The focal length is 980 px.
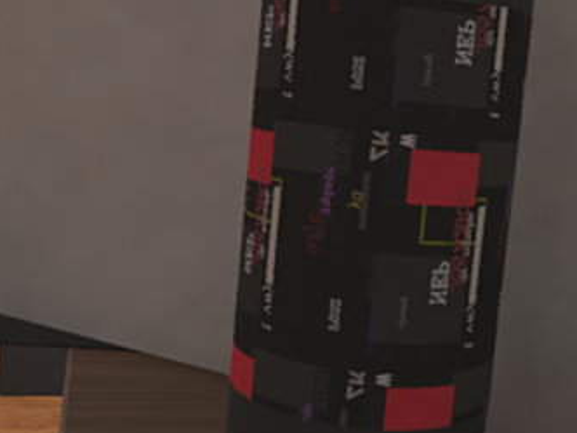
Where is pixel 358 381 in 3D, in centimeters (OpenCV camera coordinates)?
(1.8, 4.2, 24.9)

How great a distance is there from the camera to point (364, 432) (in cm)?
25.1

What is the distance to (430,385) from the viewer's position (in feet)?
0.83

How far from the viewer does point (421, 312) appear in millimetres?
248

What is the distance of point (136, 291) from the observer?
439 mm

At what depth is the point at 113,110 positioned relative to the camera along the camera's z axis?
0.44 meters

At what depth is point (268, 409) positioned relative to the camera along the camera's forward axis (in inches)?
10.27

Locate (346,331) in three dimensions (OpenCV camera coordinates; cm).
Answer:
(1.5, 2.9, 24.8)

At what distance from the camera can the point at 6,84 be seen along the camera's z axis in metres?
0.47

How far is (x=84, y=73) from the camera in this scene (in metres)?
0.45

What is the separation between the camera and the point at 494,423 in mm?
354
